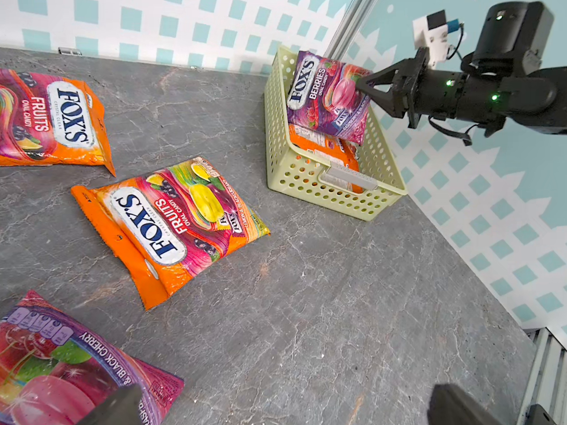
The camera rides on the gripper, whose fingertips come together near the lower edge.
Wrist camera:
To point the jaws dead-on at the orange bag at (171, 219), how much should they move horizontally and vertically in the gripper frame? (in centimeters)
left 11.6 centimeters, down 4.2 centimeters
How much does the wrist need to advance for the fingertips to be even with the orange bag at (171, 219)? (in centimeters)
roughly 22.9 centimeters
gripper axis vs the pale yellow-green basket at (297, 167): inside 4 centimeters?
yes
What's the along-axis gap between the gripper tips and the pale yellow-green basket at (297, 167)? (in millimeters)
roughly 335 millimeters
